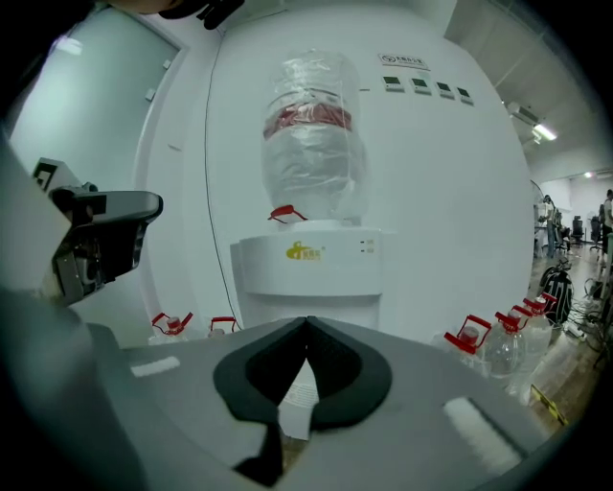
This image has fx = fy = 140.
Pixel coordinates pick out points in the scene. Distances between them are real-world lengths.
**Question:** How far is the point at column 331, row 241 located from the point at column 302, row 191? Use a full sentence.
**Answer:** The point at column 302, row 191 lies at a distance from the point at column 331, row 241 of about 12.7 centimetres.

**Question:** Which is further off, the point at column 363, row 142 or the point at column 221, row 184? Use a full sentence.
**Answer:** Comparing the point at column 363, row 142 with the point at column 221, row 184, the object at greater depth is the point at column 221, row 184.

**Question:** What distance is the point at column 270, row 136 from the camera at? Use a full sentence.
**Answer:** The point at column 270, row 136 is at a depth of 27.3 centimetres.

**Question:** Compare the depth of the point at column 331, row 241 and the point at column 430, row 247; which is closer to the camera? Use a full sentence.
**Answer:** Of the point at column 331, row 241 and the point at column 430, row 247, nearest the camera position is the point at column 331, row 241.

